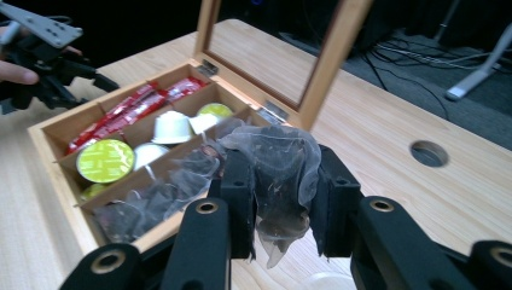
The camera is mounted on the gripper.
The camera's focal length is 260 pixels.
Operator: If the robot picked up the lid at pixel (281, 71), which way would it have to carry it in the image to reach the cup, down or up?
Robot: down
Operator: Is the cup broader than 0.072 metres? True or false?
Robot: false
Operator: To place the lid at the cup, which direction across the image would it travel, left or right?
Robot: left
